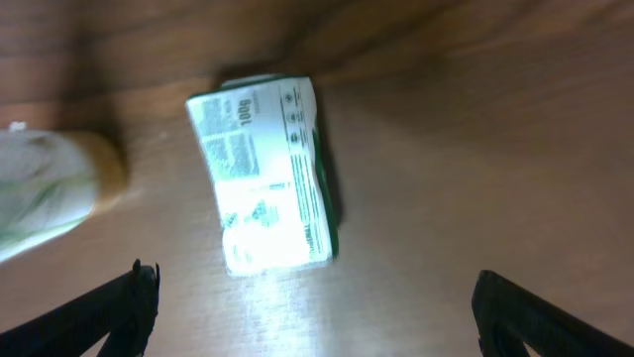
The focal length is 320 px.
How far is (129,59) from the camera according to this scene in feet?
0.522

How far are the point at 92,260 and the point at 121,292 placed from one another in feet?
0.428

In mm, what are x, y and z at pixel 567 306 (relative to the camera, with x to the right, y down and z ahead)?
(140, 72, 176)

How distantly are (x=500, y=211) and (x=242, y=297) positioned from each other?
14.8 cm

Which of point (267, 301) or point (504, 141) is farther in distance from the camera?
point (267, 301)

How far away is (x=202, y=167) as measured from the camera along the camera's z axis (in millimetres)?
168

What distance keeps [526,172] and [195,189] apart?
0.564ft

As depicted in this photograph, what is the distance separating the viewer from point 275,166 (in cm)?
14.0

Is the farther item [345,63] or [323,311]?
[323,311]

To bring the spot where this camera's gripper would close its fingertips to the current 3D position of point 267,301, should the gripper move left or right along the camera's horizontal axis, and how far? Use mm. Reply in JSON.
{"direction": "left", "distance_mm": 26}

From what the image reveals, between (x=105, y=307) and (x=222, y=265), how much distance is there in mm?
108

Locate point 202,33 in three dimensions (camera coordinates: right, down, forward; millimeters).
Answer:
(-54, -70, 156)

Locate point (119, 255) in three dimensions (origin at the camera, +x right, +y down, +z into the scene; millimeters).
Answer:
(-110, 44, 180)

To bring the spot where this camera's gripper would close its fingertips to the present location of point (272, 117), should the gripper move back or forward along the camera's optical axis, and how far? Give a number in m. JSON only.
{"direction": "forward", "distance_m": 0.041}

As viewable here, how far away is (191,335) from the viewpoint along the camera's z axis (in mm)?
188

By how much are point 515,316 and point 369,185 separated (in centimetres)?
9.8

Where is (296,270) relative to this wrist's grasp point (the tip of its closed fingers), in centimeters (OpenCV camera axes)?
(-0.9, 1.6, 8.3)

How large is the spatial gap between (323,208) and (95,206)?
11.5 centimetres

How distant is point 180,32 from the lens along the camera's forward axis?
156mm

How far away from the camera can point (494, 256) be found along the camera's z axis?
0.564ft

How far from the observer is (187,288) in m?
0.182

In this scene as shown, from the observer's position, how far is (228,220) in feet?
0.478

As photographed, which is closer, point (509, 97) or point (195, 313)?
point (509, 97)

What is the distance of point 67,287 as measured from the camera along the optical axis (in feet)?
0.606

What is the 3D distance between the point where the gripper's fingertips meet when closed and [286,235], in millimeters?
53
